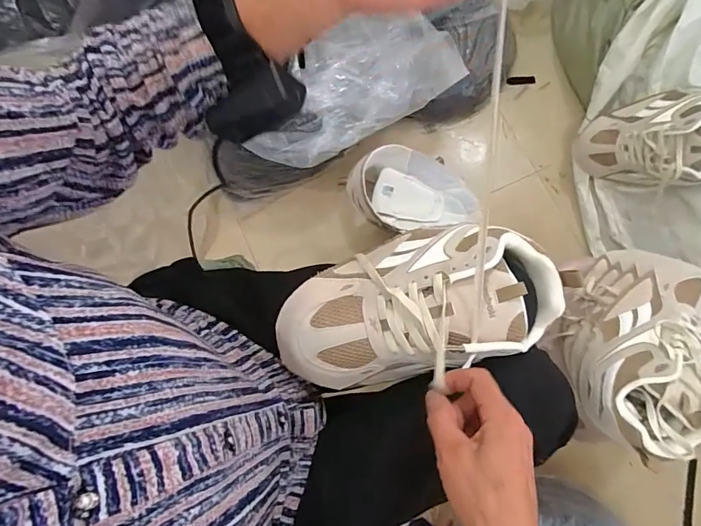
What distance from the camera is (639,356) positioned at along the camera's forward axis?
17.63 inches

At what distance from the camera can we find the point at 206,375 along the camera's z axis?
0.28 m

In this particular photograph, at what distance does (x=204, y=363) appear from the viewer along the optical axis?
280mm

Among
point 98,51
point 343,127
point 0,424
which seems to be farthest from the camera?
point 343,127

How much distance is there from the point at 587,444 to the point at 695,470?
191mm

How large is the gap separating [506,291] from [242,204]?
0.66m

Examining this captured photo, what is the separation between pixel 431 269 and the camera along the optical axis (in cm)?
36.9

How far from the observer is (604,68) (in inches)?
29.06

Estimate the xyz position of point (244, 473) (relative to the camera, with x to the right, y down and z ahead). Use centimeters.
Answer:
(-6.6, 13.4, 27.9)

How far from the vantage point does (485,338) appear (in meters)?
0.35

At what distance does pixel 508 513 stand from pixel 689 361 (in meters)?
0.34

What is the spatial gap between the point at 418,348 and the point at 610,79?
69.3 cm

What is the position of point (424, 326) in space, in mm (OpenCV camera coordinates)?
(64, 54, 357)

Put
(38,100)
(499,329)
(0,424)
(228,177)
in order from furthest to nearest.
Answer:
(228,177) → (499,329) → (38,100) → (0,424)

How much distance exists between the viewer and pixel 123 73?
0.990 ft

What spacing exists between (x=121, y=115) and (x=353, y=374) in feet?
0.89

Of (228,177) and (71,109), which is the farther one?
(228,177)

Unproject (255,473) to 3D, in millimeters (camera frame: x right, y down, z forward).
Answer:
(-62, 139, 290)

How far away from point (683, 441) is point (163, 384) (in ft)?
1.70

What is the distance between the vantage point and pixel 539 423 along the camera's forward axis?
37.1 centimetres

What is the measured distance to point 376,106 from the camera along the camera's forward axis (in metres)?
0.73

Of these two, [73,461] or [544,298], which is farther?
[544,298]

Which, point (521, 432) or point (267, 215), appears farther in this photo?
point (267, 215)
